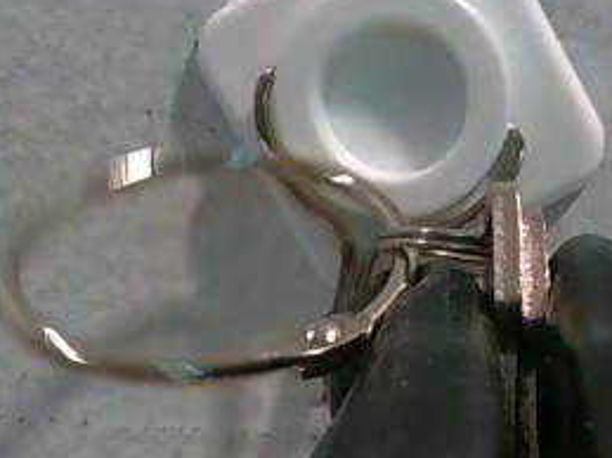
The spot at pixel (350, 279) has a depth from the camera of 0.122 m.
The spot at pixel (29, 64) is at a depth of 0.130 m.
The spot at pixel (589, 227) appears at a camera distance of 0.114 m.
